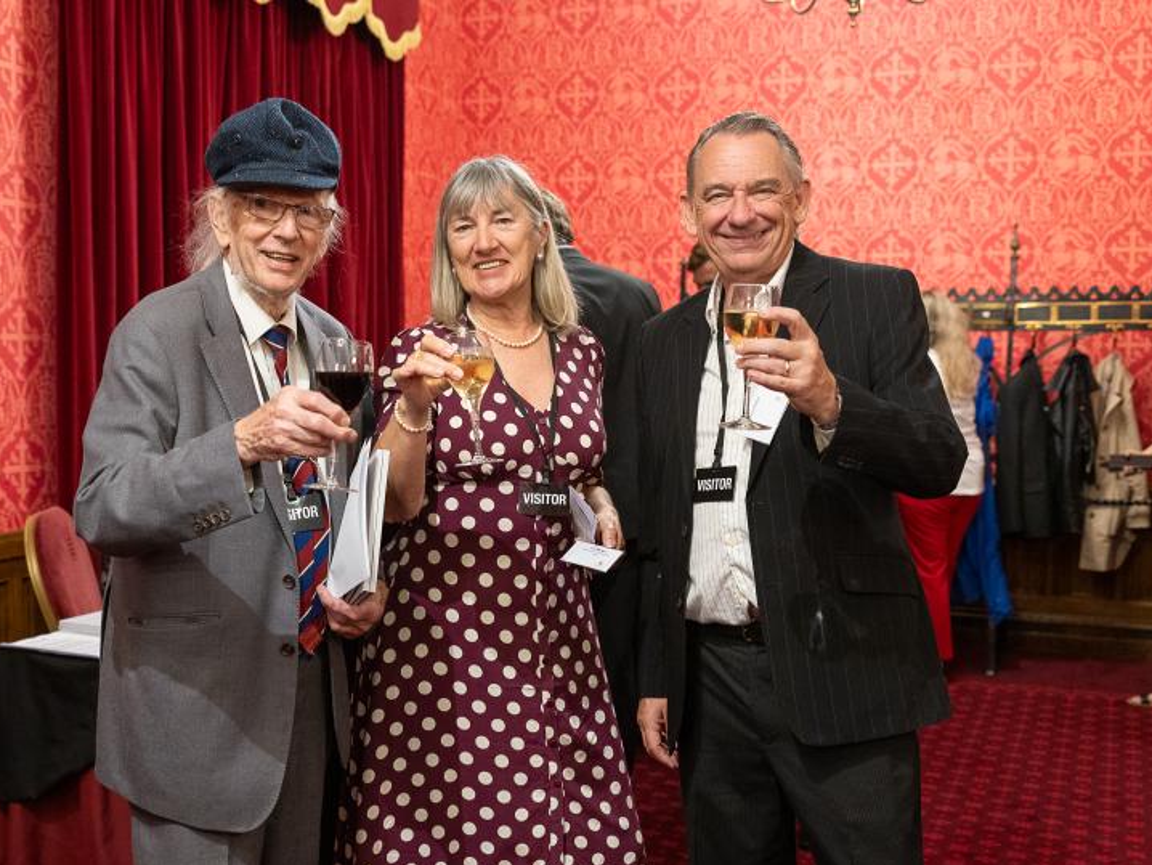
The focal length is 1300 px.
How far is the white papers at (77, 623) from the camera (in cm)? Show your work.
Opposite edges: (59, 622), (101, 626)
Physical size ≈ 10.5 cm
Apparent size = √((101 - 59)² + (626 - 622)²) = 42 px
Distance = focal length × physical size / apparent size = 1300 × 10.5 / 42 = 325.0 cm
